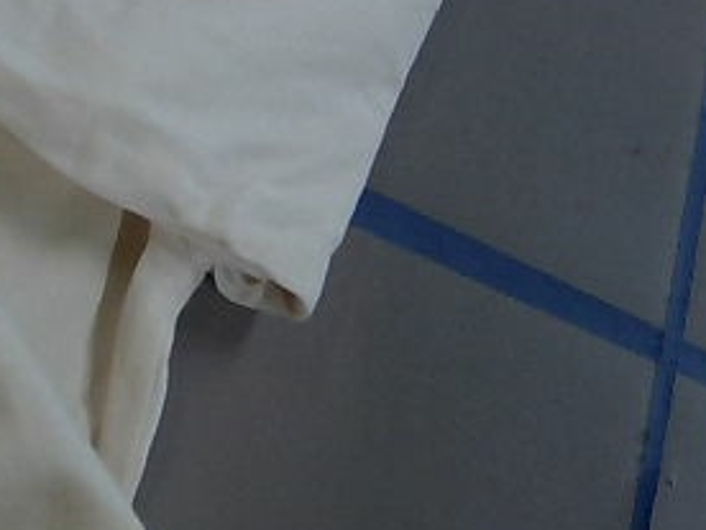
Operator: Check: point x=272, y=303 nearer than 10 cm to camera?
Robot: no
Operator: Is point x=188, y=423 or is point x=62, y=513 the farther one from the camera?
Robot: Point x=188, y=423 lies farther out.
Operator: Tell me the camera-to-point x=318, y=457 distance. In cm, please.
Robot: I'd say 27.8 cm.
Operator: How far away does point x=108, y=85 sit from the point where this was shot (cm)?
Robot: 21.8 cm or so.
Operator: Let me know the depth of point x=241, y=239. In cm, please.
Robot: Depth: 23.6 cm.
